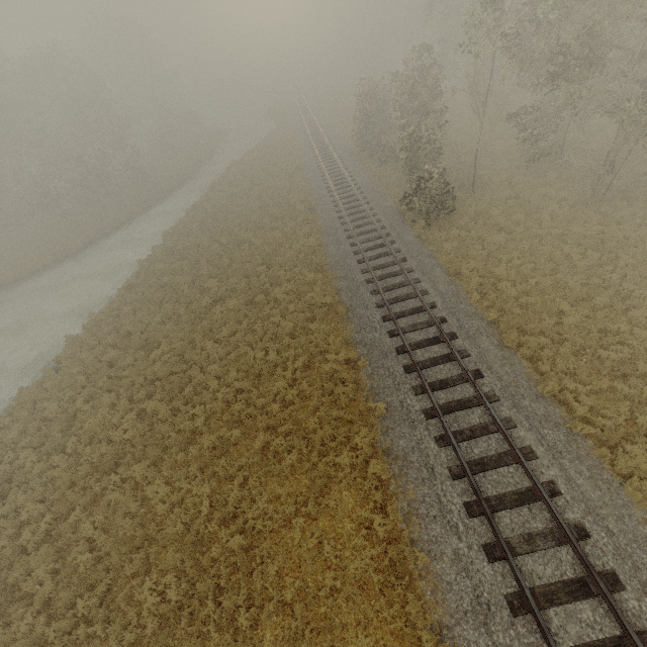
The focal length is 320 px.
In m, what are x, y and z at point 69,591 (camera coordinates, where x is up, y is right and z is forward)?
(-8.50, -8.06, 10.25)

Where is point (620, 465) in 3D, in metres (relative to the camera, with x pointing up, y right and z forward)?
(-3.88, 8.10, 8.84)

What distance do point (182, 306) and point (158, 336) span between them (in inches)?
101

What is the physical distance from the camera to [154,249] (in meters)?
27.2

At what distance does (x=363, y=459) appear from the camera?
1088 cm

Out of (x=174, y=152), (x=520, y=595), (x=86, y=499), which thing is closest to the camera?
(x=520, y=595)

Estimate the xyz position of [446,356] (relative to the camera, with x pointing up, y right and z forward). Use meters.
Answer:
(-1.26, 4.70, 12.37)

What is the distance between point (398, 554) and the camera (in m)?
8.80

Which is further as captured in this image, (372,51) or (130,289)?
(372,51)

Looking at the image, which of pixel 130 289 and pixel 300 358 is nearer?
pixel 300 358

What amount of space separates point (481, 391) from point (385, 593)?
21.3 ft

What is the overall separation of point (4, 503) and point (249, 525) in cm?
1093

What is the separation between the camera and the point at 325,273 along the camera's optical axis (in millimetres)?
19000

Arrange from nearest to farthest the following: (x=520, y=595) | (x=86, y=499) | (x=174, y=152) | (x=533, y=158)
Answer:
(x=520, y=595) < (x=86, y=499) < (x=533, y=158) < (x=174, y=152)

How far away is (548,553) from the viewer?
7773mm

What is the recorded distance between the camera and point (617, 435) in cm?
945

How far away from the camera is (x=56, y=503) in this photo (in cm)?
1259

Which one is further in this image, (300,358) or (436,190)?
(436,190)

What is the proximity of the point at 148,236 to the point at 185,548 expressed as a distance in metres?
28.8

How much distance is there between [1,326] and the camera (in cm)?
2489
